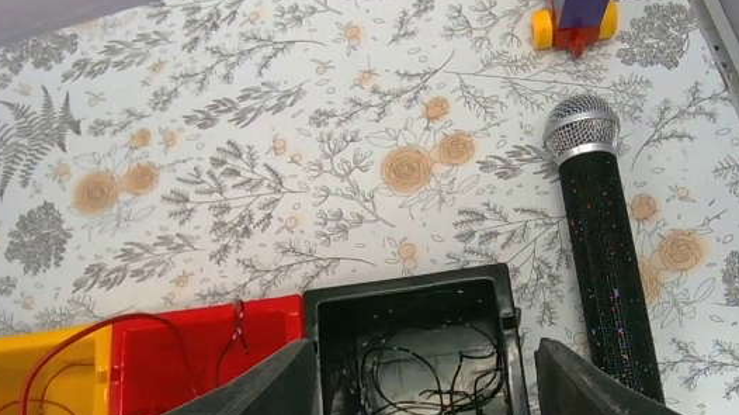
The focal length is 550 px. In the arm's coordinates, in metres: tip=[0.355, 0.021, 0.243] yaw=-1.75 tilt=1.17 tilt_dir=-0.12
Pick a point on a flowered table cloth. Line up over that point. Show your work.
Flowered table cloth: at (322, 117)
Going straight down, the gripper lands at: (480, 409)
Gap right in the image ~ -0.121 m
Gap up in the image ~ 0.230 m
Image right, in the arm's axes = (cos(yaw), sin(yaw)) = (cos(-1.75), sin(-1.75)) = (-0.178, -0.984)
Image up, in the arm's axes = (-sin(yaw), cos(yaw)) = (0.984, -0.178)
Move = gap right * image right + gap up * image up = -0.121 * (-0.178, -0.984) + 0.230 * (0.984, -0.178) = (0.248, 0.078) m
Goal = tip + move = (0.355, 0.021) + (0.248, 0.078) = (0.603, 0.099) m
Length of the move = sqrt(0.248**2 + 0.078**2) = 0.260 m
Lined up before moving (within 0.02 m)? 0.260 >= 0.02, so no
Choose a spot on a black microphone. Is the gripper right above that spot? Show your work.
Black microphone: at (580, 127)
Going straight down, the gripper lands at: (480, 409)
Gap right in the image ~ 0.073 m
Gap up in the image ~ 0.175 m
Image right, in the arm's axes = (cos(yaw), sin(yaw)) = (cos(-1.75), sin(-1.75)) = (-0.178, -0.984)
Image up, in the arm's axes = (-sin(yaw), cos(yaw)) = (0.984, -0.178)
Move = gap right * image right + gap up * image up = 0.073 * (-0.178, -0.984) + 0.175 * (0.984, -0.178) = (0.159, -0.103) m
Goal = tip + move = (0.355, 0.021) + (0.159, -0.103) = (0.514, -0.082) m
Length of the move = sqrt(0.159**2 + (-0.103)**2) = 0.189 m
Lined up (within 0.02 m)? 0.189 >= 0.02, so no
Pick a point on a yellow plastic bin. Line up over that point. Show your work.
Yellow plastic bin: at (69, 394)
Going straight down, the gripper lands at: (480, 409)
Gap right in the image ~ -0.301 m
Gap up in the image ~ 0.012 m
Image right, in the arm's axes = (cos(yaw), sin(yaw)) = (cos(-1.75), sin(-1.75)) = (-0.178, -0.984)
Image up, in the arm's axes = (-sin(yaw), cos(yaw)) = (0.984, -0.178)
Move = gap right * image right + gap up * image up = -0.301 * (-0.178, -0.984) + 0.012 * (0.984, -0.178) = (0.065, 0.294) m
Goal = tip + move = (0.355, 0.021) + (0.065, 0.294) = (0.420, 0.315) m
Length of the move = sqrt(0.065**2 + 0.294**2) = 0.301 m
Lined up before moving (within 0.02 m)? 0.301 >= 0.02, so no
